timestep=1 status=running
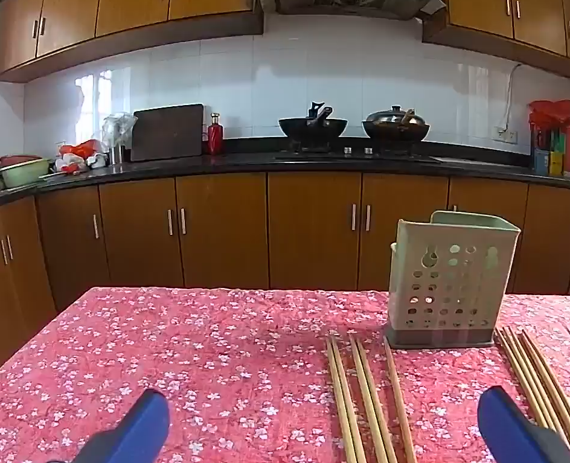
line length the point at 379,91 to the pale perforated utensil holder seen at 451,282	1.8 m
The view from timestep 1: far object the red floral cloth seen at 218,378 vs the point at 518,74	the point at 518,74
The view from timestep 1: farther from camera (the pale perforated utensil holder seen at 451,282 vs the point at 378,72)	the point at 378,72
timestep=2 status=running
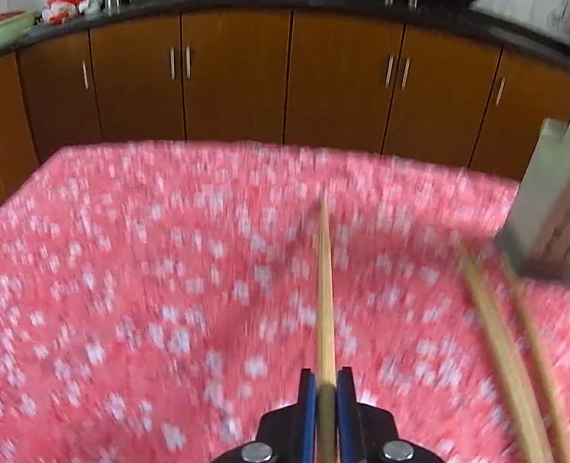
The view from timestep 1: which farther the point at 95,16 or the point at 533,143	the point at 533,143
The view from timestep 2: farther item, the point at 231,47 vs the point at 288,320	the point at 231,47
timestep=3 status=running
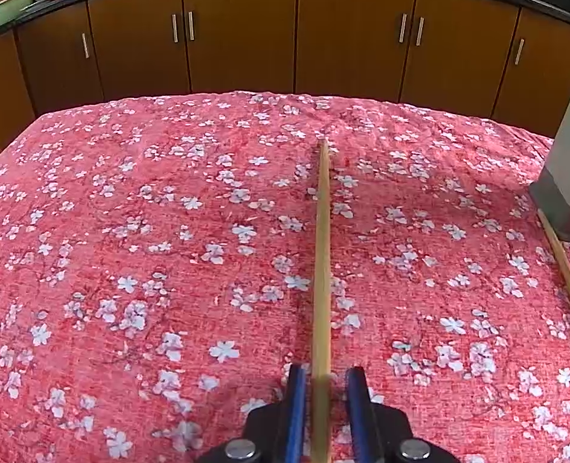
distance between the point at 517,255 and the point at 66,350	0.2 m
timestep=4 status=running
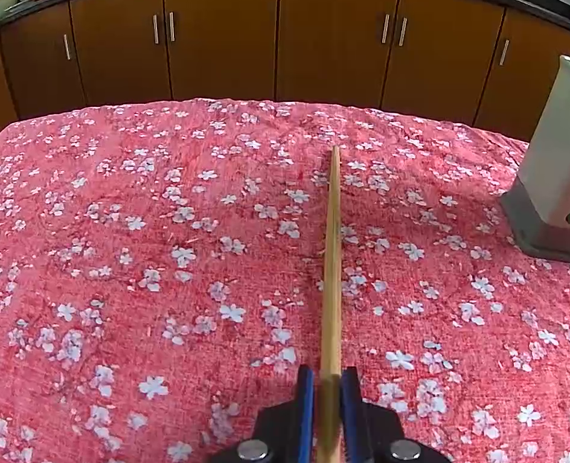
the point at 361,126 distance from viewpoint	0.3 m
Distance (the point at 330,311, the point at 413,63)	1.3 m
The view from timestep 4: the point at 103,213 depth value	0.2 m
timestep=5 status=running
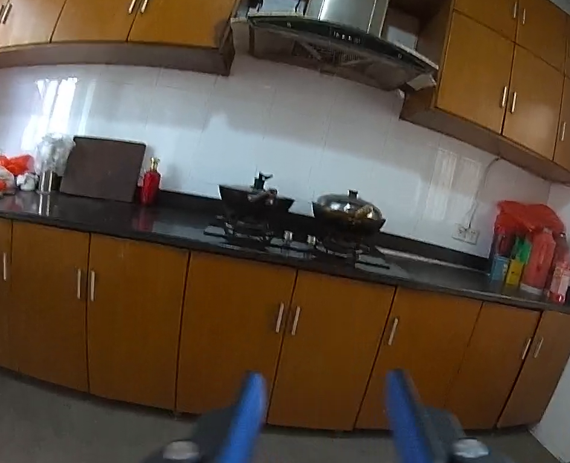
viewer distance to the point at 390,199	1.9 m
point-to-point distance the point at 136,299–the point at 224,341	0.4 m
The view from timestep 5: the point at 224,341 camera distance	1.3 m
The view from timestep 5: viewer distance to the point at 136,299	1.2 m
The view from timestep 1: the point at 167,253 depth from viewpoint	1.6 m
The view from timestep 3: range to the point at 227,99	0.3 m
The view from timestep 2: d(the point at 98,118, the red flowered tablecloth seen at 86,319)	1.4 m
